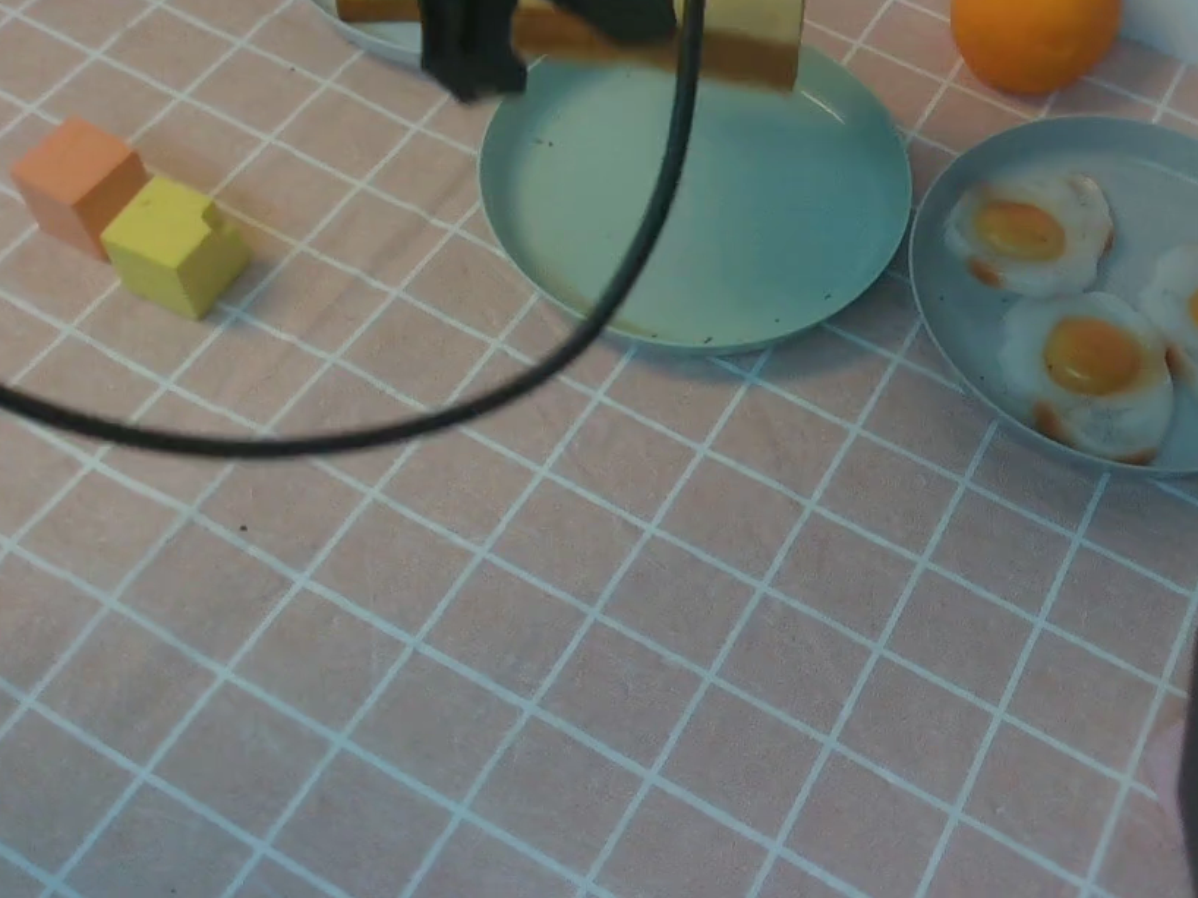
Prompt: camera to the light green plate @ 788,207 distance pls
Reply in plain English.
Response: Looks like 59.3 centimetres.

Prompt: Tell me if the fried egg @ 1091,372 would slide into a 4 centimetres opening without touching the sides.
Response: No.

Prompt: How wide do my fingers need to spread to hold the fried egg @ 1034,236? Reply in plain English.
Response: I'd say 7.7 centimetres.

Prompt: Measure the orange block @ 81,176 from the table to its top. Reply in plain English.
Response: I'd say 4.1 centimetres.

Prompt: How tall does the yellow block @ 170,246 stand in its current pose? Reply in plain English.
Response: Its top is 3.6 centimetres up.

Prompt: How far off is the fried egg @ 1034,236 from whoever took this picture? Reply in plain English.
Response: Looks like 58.5 centimetres.

